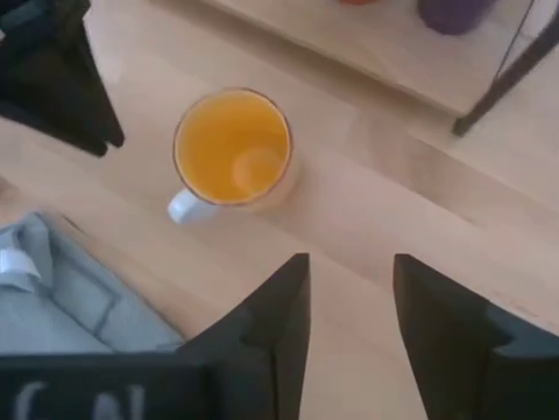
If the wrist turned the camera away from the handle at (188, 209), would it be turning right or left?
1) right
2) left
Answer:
1
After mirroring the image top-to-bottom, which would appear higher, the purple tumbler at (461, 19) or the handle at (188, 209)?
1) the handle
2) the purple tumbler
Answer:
1
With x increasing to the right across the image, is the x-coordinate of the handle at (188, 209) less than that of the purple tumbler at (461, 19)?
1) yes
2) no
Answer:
1
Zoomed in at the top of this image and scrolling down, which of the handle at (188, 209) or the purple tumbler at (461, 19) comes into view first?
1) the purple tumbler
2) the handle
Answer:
1
